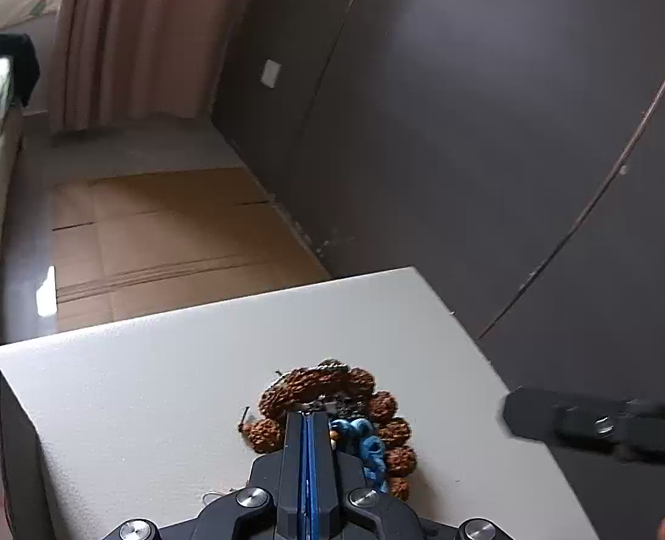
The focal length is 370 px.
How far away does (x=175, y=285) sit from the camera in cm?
81.3

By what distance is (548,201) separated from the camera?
54.5 cm

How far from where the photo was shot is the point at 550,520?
0.642 ft

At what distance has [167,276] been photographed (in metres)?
0.823

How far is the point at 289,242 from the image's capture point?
107.7 centimetres

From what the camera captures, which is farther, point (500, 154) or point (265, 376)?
point (500, 154)

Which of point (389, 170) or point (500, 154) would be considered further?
point (389, 170)

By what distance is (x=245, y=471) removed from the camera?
167 mm

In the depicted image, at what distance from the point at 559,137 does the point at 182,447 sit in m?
0.654

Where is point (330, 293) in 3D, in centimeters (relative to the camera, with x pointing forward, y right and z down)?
(28.8, -0.1, 1.8)

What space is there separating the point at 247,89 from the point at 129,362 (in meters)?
1.314

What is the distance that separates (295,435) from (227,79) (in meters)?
1.576

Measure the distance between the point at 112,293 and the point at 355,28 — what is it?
0.876 m

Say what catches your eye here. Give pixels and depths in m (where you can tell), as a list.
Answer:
- white table [156, 384]: 0.183 m
- floor [162, 245]: 0.893 m
- brown seed-bead bracelet [386, 408]

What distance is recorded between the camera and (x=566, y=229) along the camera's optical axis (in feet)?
1.723

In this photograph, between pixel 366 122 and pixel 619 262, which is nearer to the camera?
pixel 619 262

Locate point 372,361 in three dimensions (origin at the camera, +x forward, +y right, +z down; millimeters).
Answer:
(254, 28, 63)

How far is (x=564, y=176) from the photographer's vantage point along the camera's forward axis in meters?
0.517
